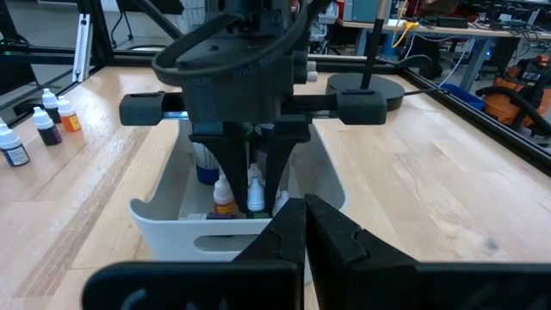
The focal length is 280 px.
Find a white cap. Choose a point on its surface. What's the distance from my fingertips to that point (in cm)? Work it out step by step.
Where the fingertips would meet: at (304, 203), depth ≈ 10.9 cm
White cap: at (255, 194), depth ≈ 21.2 cm
Forward = object depth − fingertip depth = 21.2 − 10.9 = 10.3 cm
Right of the fingertips ≈ -2.7 cm
Down from the fingertips ≈ 1.1 cm
Distance = √(forward² + right² + down²) = √(10.3² + (-2.7)² + 1.1²) = 10.7 cm
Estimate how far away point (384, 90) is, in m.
0.53
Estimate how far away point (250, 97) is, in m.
0.14
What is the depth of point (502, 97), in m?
2.30
